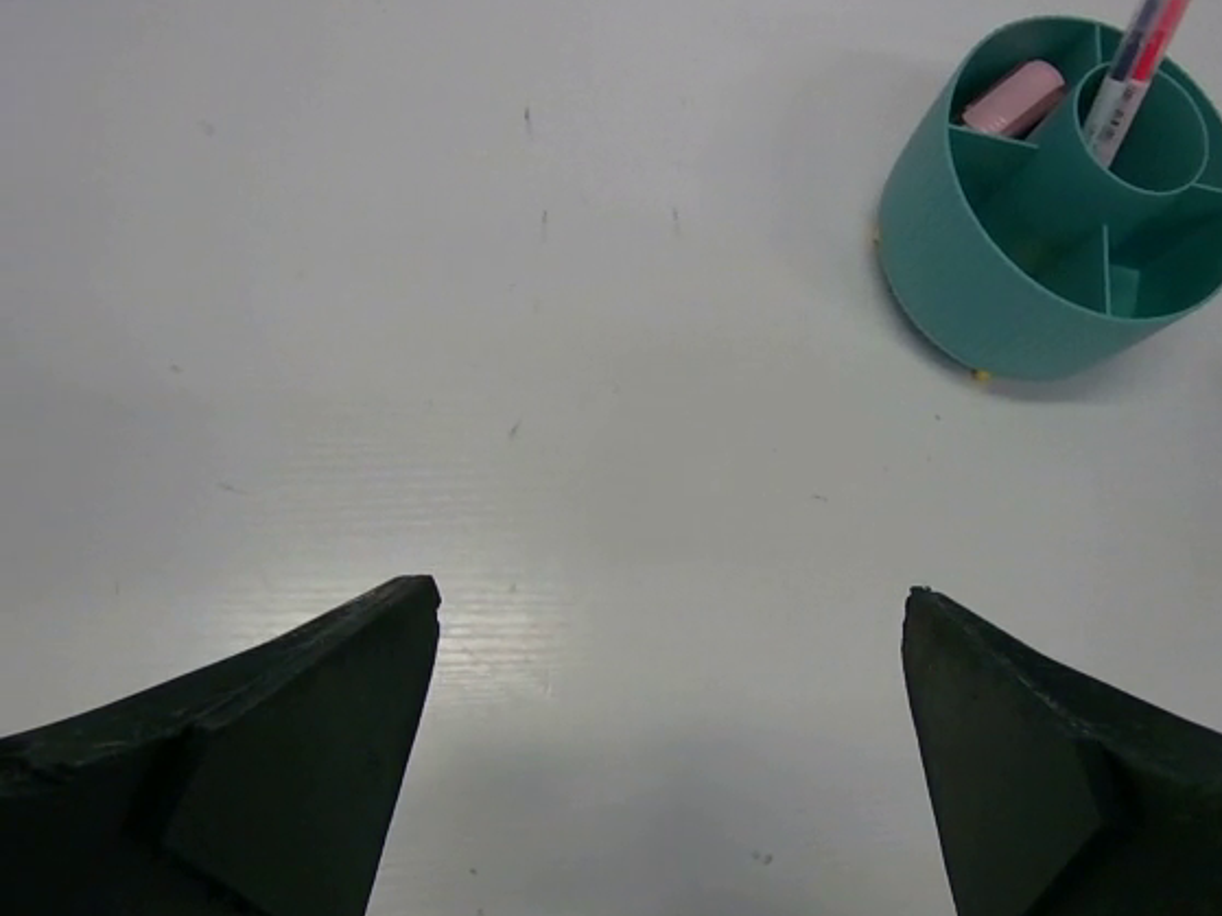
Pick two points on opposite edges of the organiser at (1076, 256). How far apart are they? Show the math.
Physical size ≈ 15.0 cm
Edges: (928, 116), (1201, 305)
Size in the image = √((1201 − 928)² + (305 − 116)²) = 332 px
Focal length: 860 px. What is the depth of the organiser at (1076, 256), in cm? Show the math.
Distance from the camera = focal length × physical size / size in the image = 860 × 15.0 / 332 = 38.9 cm
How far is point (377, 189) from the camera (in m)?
0.390
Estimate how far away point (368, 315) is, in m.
0.376
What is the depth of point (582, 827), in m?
0.348
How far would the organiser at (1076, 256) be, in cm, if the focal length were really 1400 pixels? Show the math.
Distance from the camera = focal length × physical size / size in the image = 1400 × 15.0 / 332 = 63.3 cm
